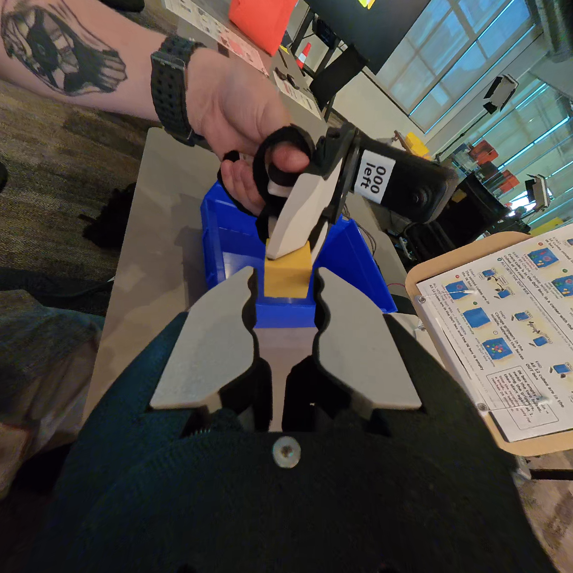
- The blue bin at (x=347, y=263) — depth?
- around 19.4 inches
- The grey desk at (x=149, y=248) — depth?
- around 12.8 inches
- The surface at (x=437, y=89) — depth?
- around 188.6 inches
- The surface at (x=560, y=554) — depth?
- around 64.5 inches
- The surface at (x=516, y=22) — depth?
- around 159.3 inches
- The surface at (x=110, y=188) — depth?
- around 45.6 inches
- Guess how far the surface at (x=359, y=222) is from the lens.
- around 33.1 inches
